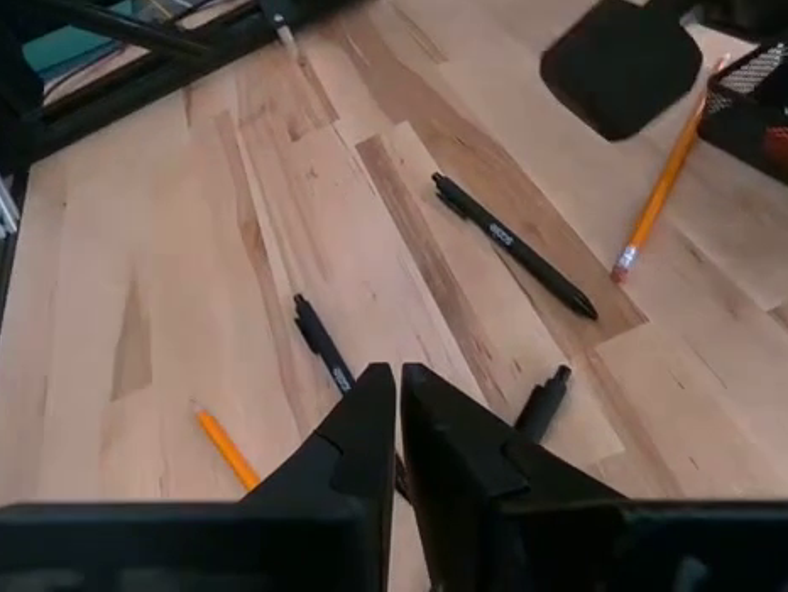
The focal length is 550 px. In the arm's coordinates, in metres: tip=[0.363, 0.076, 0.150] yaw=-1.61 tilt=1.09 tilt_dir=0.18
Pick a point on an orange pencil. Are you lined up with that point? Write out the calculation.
Orange pencil: at (689, 134)
Going straight down, the gripper lands at: (522, 561)
Gap right in the picture ≈ 0.135 m
Gap up in the picture ≈ 0.211 m
Picture right, in the arm's axes = (cos(yaw), sin(yaw)) = (cos(-1.61), sin(-1.61)) = (-0.039, -0.999)
Picture up, in the arm's axes = (-sin(yaw), cos(yaw)) = (0.999, -0.039)
Move = gap right × picture right + gap up × picture up = 0.135 × (-0.039, -0.999) + 0.211 × (0.999, -0.039) = (0.206, -0.143) m
New position = tip + move = (0.363, 0.076) + (0.206, -0.143) = (0.569, -0.067) m
Distance to move = √(0.206² + (-0.143)²) = 0.251 m
Lined up (within 0.02 m)? 0.251 ≥ 0.02, so no
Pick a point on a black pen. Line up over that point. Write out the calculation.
Black pen: at (452, 195)
Going straight down, the gripper lands at: (522, 561)
Gap right in the picture ≈ -0.002 m
Gap up in the picture ≈ 0.207 m
Picture right, in the arm's axes = (cos(yaw), sin(yaw)) = (cos(-1.61), sin(-1.61)) = (-0.039, -0.999)
Picture up, in the arm's axes = (-sin(yaw), cos(yaw)) = (0.999, -0.039)
Move = gap right × picture right + gap up × picture up = -0.002 × (-0.039, -0.999) + 0.207 × (0.999, -0.039) = (0.207, -0.006) m
New position = tip + move = (0.363, 0.076) + (0.207, -0.006) = (0.570, 0.070) m
Distance to move = √(0.207² + (-0.006)²) = 0.207 m
Lined up before moving (within 0.02 m)? 0.207 ≥ 0.02, so no
